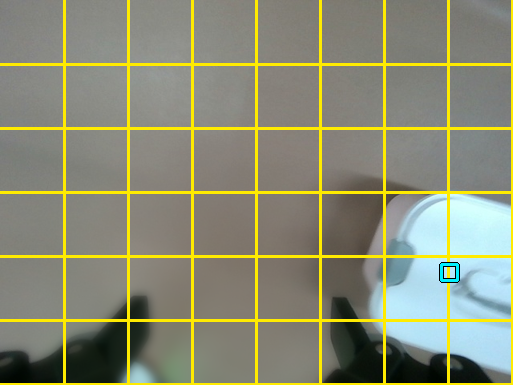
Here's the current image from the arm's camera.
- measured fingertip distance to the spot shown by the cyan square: 40.0 centimetres
